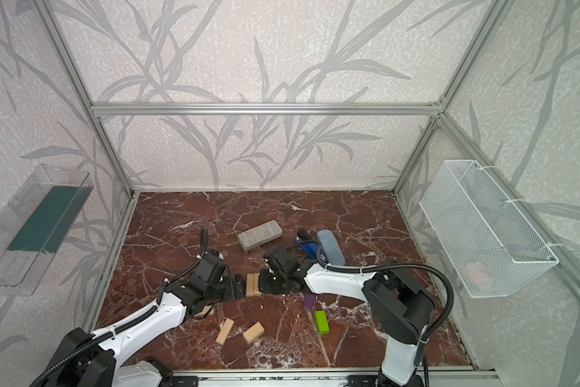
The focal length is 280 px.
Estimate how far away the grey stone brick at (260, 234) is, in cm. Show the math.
True span ≈ 17.1 cm
Endpoints: (239, 243), (280, 225)
Apparent span = √((280 - 239)² + (243 - 225)²) = 45 px
Depth = focal length · true span / apparent span = 280 · 17.1 / 45 = 106.4 cm
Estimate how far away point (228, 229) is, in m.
1.107
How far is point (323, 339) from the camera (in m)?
0.842
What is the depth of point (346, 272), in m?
0.599
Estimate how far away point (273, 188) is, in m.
1.272
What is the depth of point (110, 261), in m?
1.047
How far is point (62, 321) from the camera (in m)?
0.848
